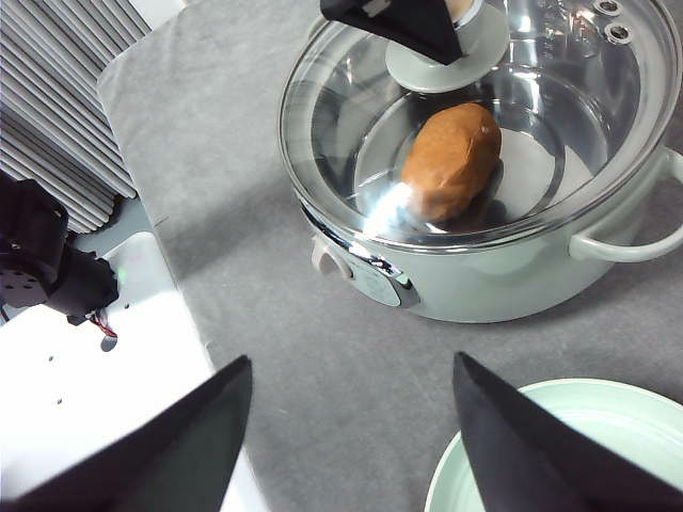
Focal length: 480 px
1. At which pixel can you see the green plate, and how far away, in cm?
(598, 428), 31 centimetres
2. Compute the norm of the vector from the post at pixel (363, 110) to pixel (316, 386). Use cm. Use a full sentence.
I can't see the post here.
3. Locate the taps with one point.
No taps in view, so I can't say.
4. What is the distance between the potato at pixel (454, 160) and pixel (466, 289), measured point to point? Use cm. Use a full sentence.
The real-world distance between the potato at pixel (454, 160) and pixel (466, 289) is approximately 9 centimetres.
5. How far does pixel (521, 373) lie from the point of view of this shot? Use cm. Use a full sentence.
The distance between the camera and pixel (521, 373) comes out to 35 centimetres.
